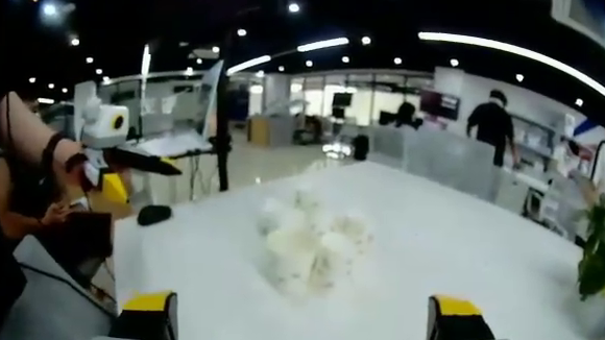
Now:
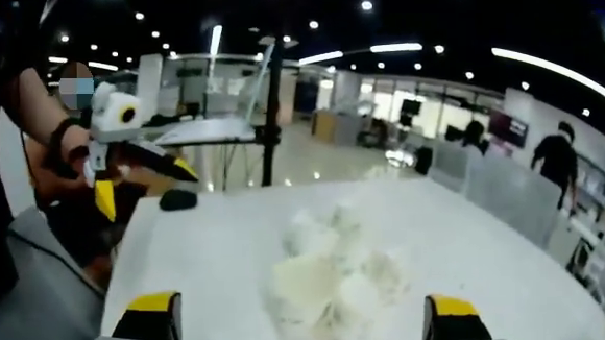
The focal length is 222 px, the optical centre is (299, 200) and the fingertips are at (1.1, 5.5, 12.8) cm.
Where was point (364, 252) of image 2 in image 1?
[328, 219]
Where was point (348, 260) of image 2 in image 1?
[318, 226]
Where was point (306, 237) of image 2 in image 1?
[279, 217]
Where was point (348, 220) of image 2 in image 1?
[308, 201]
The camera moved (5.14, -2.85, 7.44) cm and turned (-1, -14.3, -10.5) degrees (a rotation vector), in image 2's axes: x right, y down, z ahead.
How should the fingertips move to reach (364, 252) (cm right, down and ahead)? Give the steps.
Same point in image 1: (328, 219)
Lens distortion: too large to triangulate
Depth ~ 30.2 cm
Right of the camera ~ 9.2 cm
Down from the camera ~ 7.5 cm
Offset = (right, down, depth) - fingertips = (9.2, 7.5, 30.2) - (1.1, 5.5, 12.8) = (8.1, 2.0, 17.4) cm
Between the fingers? no
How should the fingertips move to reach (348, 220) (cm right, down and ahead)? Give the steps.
Same point in image 1: (308, 201)
Lens distortion: small
With the camera's turn undone = (308, 201) rotated by (1, 14.3, 10.5) degrees = (365, 204)
Disparity in x = 365 - 348 = 17 px
Pixels from centre = 365 - 299 = 66 px
Depth = (focal length * move right - pixels from centre * move ahead) / disparity = (222 * 5.14 - 66 * 7.44) / 17 = (1141.08 - 491.04) / 17 = 650.04 / 17 = 38.2 cm
Right of the camera ~ 8.6 cm
Down from the camera ~ 3.6 cm
Offset = (right, down, depth) - fingertips = (8.6, 3.6, 38.2) - (1.1, 5.5, 12.8) = (7.5, -1.9, 25.4) cm
Between the fingers? no
